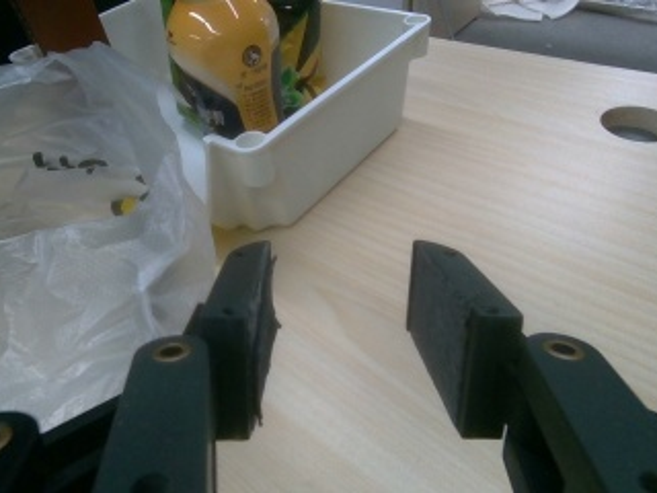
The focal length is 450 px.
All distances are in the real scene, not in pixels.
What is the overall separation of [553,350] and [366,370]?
0.163 metres

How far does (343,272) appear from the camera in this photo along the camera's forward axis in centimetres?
27.0

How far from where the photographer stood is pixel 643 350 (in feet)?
0.740

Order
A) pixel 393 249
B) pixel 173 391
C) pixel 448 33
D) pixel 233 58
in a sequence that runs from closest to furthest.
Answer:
pixel 173 391
pixel 233 58
pixel 393 249
pixel 448 33

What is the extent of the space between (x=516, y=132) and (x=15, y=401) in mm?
368

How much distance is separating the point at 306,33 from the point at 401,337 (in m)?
0.231

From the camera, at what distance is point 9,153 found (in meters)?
0.259

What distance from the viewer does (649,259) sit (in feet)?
0.857

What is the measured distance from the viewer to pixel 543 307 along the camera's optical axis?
0.805 feet

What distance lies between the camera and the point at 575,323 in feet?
0.779

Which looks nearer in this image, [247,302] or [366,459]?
[247,302]

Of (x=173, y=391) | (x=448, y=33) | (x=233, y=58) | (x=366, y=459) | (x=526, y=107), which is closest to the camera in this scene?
(x=173, y=391)

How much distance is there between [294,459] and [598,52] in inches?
77.53

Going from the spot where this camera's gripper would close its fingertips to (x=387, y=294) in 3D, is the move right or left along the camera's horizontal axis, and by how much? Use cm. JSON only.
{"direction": "right", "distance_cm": 3.1}

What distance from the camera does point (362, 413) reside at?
212 mm

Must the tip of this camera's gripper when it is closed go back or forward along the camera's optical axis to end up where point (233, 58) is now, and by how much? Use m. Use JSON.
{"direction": "forward", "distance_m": 0.109}

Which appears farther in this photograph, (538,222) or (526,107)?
(526,107)

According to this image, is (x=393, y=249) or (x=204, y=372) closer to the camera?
(x=204, y=372)

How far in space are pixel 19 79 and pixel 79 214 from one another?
0.087 m

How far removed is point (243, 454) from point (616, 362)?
7.20 inches

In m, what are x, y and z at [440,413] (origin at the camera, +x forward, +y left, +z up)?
(0.210, -0.051, -0.077)

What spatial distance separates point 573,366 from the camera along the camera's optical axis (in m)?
0.066

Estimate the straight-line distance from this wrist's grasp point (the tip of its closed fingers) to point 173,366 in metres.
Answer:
0.056

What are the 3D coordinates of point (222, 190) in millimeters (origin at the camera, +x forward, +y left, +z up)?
(266, 64, 34)

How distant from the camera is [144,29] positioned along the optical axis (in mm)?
440

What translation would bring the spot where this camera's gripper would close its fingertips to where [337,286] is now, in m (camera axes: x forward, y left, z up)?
(0.151, -0.003, -0.017)

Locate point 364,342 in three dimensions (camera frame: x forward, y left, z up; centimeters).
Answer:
(23.8, -1.8, -5.0)
